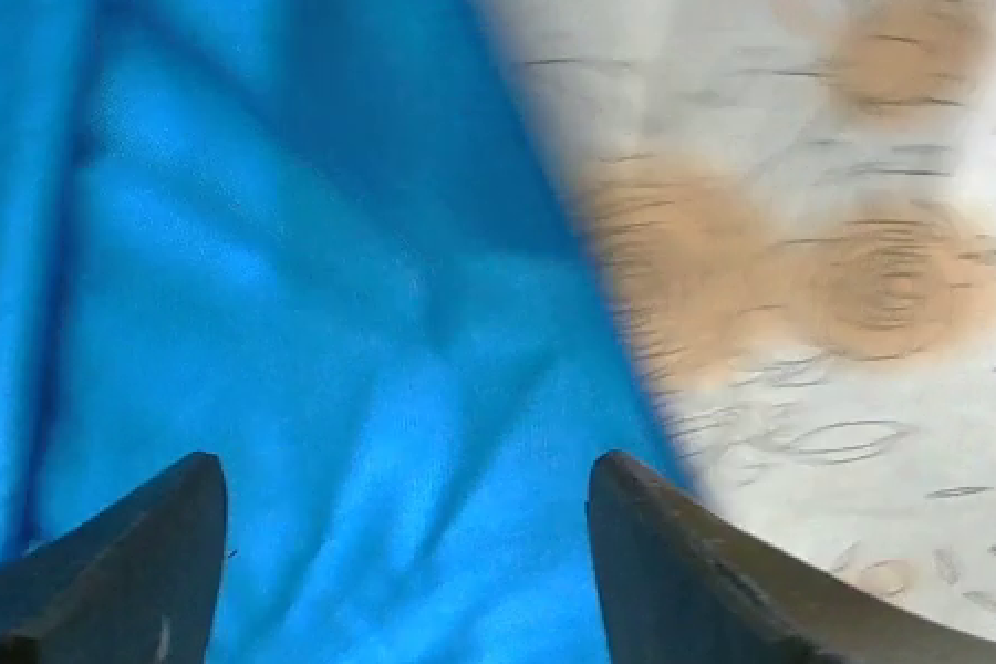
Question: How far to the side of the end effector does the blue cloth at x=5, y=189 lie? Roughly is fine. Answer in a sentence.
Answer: Laterally, the blue cloth lies away from the gripper tips by 0.08 m left.

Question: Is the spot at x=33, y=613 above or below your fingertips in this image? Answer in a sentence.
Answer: The spot at x=33, y=613 appears below the fingertips in the image.

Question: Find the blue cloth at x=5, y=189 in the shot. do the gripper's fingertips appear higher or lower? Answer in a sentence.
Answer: In the shot, the gripper's fingertips appear lower than the blue cloth at x=5, y=189.

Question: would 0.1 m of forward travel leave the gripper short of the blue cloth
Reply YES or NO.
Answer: NO.

